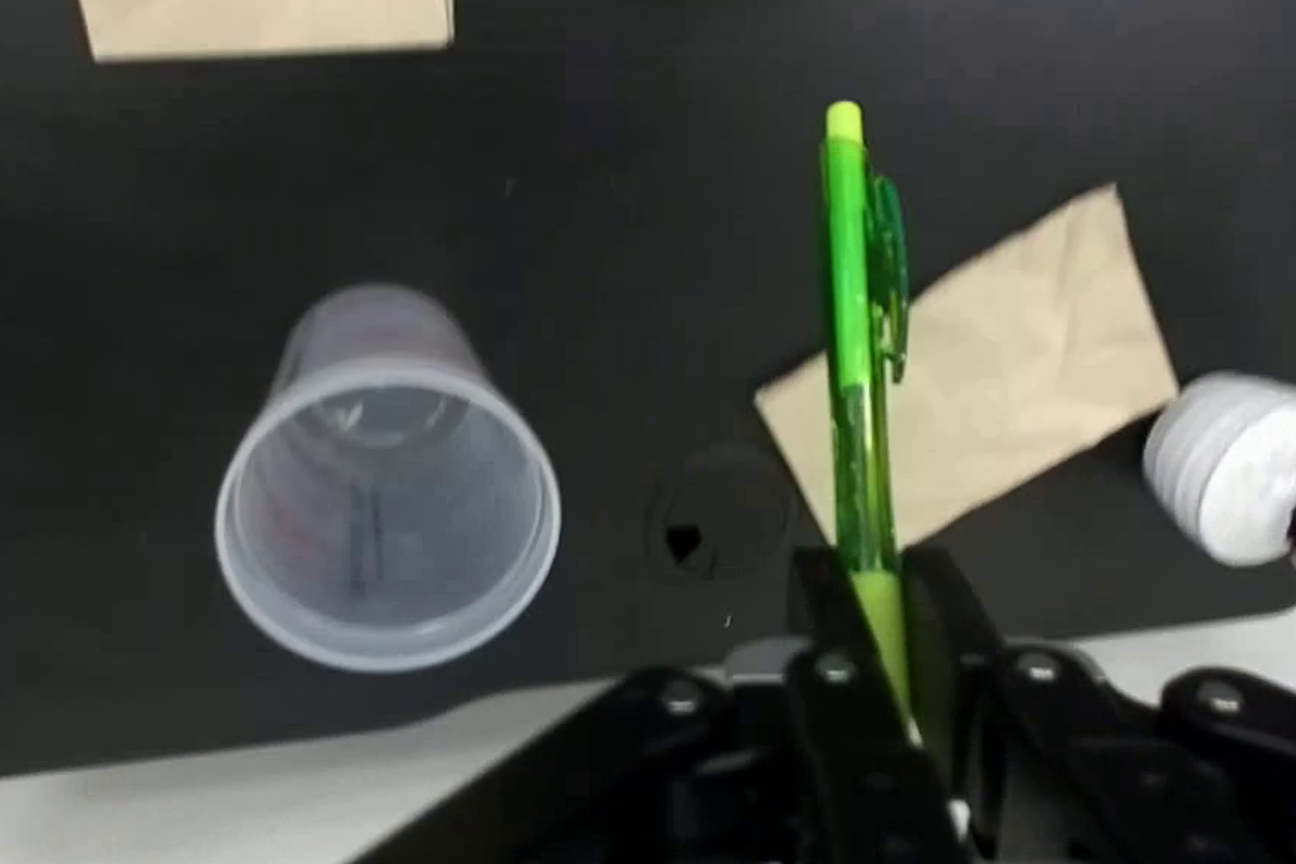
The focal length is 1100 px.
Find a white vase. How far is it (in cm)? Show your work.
Pixel: (1251, 460)
Opposite edges: (1188, 537), (1289, 385)
Size in the image = sqrt((1289 - 1188)**2 + (537 - 385)**2) = 182 px
Actual size ~ 7.9 cm
Distance from the camera = focal length * actual size / size in the image = 1100 * 7.9 / 182 = 47.7 cm
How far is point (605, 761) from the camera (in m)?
0.11
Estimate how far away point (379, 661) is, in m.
0.32
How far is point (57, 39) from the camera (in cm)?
32.0
